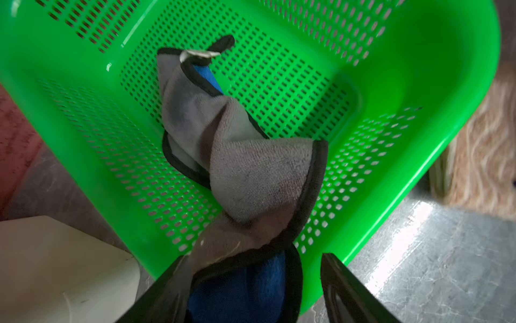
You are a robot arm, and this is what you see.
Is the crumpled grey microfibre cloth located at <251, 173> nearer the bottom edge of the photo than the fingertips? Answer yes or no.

No.

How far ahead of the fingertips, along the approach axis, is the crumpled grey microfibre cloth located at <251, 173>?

About 5.3 centimeters.

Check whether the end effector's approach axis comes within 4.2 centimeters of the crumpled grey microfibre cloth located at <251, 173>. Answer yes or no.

yes

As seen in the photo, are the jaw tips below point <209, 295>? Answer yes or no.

No.

